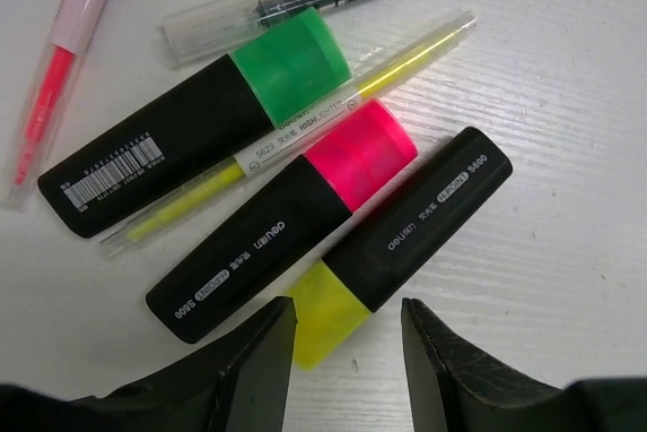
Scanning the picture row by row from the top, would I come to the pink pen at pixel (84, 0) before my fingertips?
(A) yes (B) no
(A) yes
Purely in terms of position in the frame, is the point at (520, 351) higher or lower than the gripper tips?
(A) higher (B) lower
(B) lower
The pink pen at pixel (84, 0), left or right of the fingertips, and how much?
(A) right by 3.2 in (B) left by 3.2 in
(B) left by 3.2 in
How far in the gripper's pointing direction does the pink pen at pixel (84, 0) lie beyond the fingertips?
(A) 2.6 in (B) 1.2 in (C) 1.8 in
(A) 2.6 in
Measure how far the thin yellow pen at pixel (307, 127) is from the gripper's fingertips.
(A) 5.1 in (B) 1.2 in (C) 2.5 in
(C) 2.5 in
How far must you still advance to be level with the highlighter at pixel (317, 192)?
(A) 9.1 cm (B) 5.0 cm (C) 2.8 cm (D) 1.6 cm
(C) 2.8 cm
